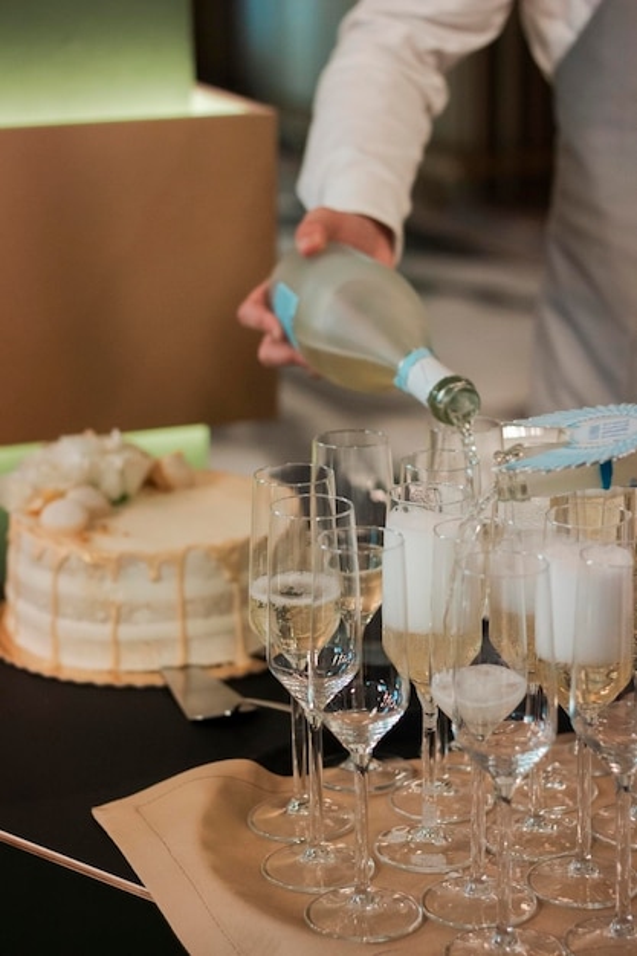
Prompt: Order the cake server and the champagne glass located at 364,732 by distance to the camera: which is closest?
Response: The champagne glass sits closer.

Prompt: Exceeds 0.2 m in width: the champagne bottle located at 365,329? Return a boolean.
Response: false

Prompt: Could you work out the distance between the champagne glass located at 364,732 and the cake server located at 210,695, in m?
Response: Looks like 0.36 m.

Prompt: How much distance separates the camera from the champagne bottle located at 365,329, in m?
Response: It's 1.76 m away.

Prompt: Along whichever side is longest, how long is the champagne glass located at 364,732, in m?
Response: It measures roughly 0.25 m.

